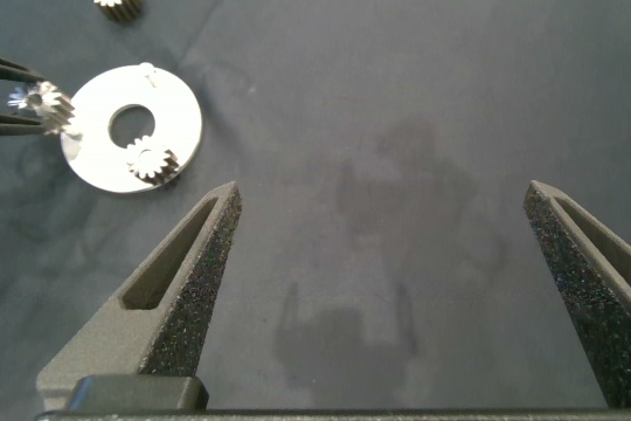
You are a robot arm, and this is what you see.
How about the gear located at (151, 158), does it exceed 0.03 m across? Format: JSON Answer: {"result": true}
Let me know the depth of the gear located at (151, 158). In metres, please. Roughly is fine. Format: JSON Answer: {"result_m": 0.36}
